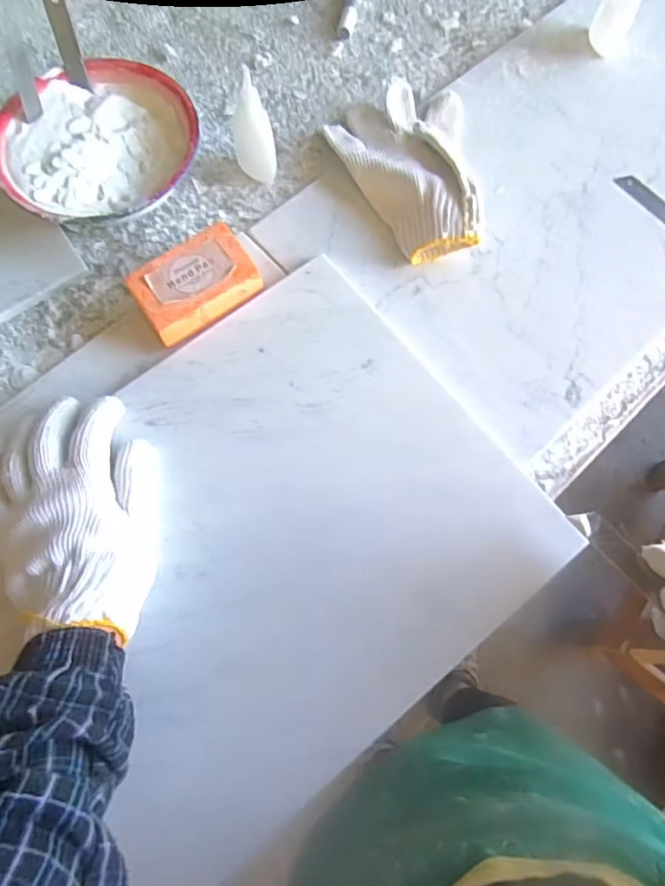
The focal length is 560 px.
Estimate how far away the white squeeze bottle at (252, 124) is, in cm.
46.7
